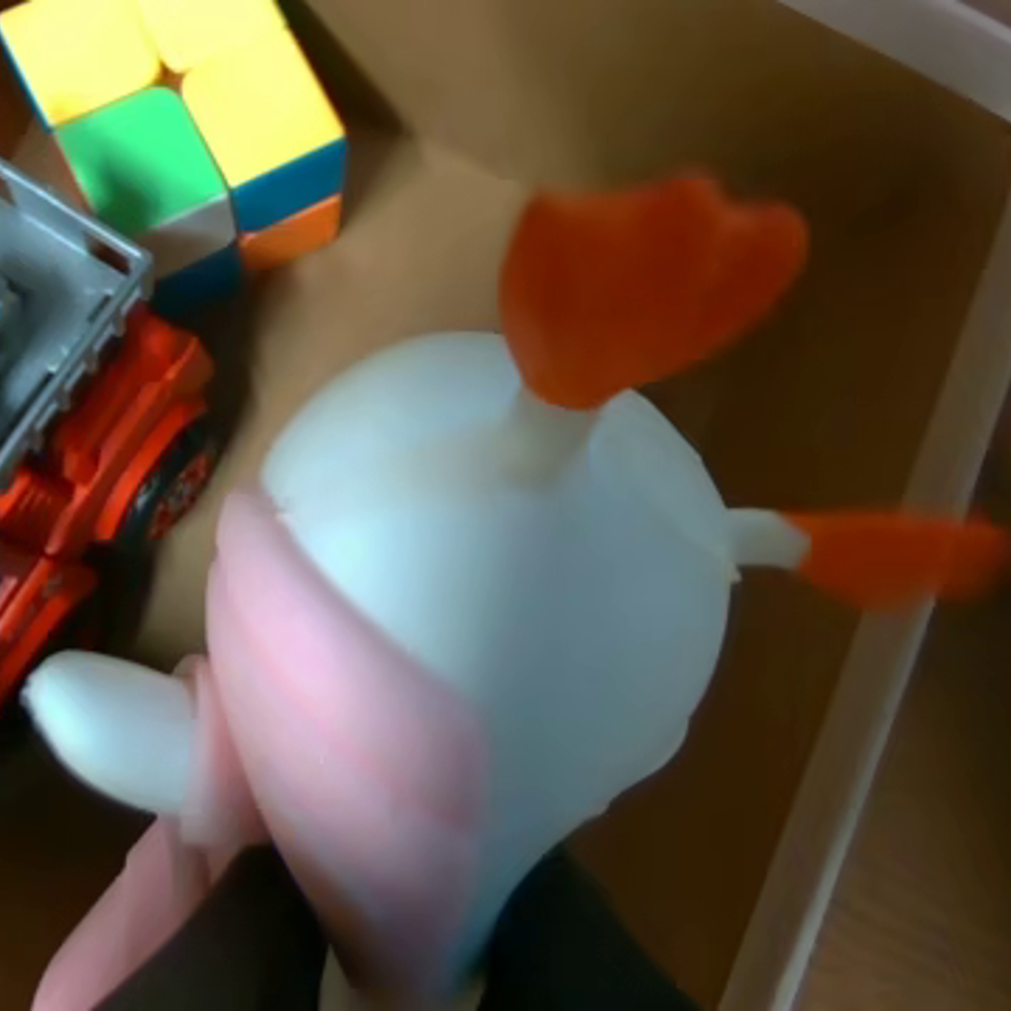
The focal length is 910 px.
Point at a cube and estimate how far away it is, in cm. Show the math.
Pixel: (254, 96)
Edge pixels: (214, 153), (330, 104)
Apparent size = √((330 - 214)² + (153 - 104)²) = 126 px
Real size ≈ 2.4 cm
Distance = focal length · real size / apparent size = 910 · 2.4 / 126 = 17.3 cm
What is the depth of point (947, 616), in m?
0.23
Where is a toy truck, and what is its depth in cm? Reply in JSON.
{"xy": [4, 447], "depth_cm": 13.1}
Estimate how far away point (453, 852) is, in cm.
6.5
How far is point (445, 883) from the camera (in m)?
0.07
